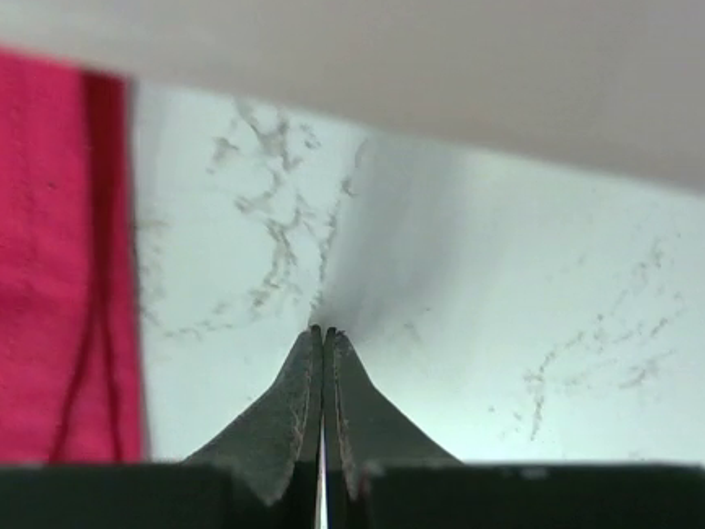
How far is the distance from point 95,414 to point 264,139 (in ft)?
0.253

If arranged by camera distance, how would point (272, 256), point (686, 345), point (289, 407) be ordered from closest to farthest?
point (289, 407), point (272, 256), point (686, 345)

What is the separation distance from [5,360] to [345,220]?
8.2cm

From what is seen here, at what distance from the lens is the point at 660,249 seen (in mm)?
154

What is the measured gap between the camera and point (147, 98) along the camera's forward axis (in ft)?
0.408

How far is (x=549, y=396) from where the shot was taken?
0.168 metres

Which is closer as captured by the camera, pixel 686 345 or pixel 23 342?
pixel 23 342

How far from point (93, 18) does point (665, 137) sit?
0.122 m

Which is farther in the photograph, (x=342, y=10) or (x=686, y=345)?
(x=686, y=345)

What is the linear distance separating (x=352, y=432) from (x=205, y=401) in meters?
0.078

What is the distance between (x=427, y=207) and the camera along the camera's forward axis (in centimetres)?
14.2

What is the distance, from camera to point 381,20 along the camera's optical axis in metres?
0.125

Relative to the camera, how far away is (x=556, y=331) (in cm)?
16.0

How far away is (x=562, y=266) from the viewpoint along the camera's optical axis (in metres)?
0.152

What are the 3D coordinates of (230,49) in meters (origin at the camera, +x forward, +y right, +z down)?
(0.123, -0.024, -0.042)

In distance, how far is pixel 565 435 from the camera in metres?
0.175

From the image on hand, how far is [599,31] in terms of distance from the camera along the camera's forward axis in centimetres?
13.1

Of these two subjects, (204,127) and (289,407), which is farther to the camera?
(204,127)

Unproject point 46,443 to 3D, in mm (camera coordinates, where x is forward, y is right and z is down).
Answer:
(149, -73, 43)

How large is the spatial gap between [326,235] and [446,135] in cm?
3.4

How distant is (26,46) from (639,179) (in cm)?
13.1

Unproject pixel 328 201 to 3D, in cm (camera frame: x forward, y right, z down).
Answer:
(13.8, -0.5, -1.4)

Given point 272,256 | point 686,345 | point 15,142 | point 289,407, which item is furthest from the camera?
point 686,345
